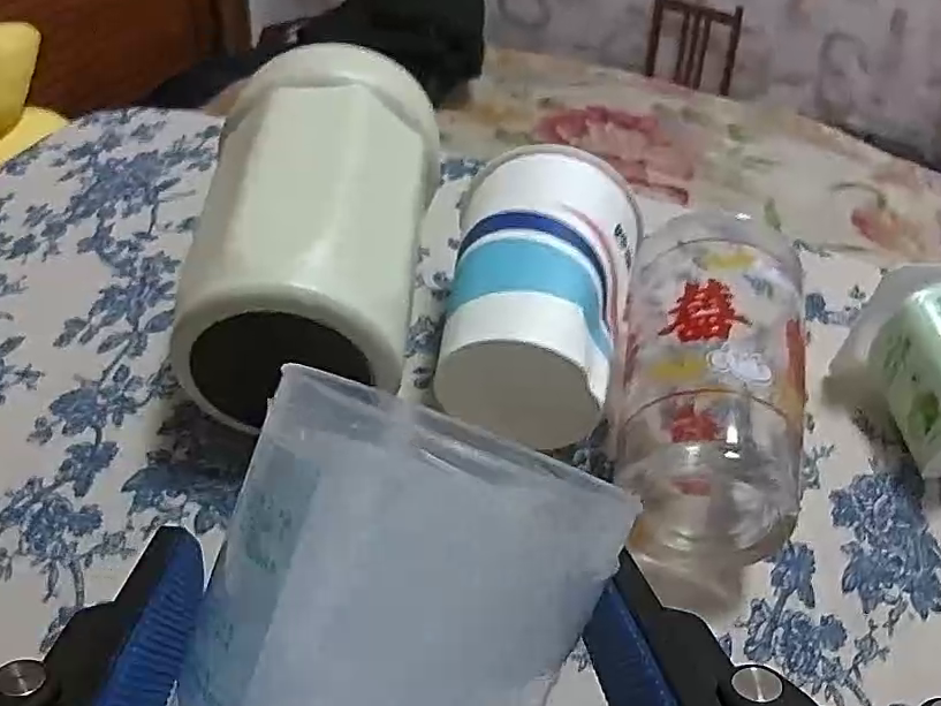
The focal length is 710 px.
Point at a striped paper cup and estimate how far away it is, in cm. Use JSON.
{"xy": [539, 308], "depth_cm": 19.5}
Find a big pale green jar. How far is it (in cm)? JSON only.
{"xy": [309, 227], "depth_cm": 19.5}
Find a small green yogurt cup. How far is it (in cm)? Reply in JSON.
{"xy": [936, 365], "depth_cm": 19.2}
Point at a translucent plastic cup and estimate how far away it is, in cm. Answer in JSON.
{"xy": [384, 653], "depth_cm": 8.8}
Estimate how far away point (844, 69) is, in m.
1.550
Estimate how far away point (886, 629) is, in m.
0.164
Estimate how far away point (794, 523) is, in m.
0.162
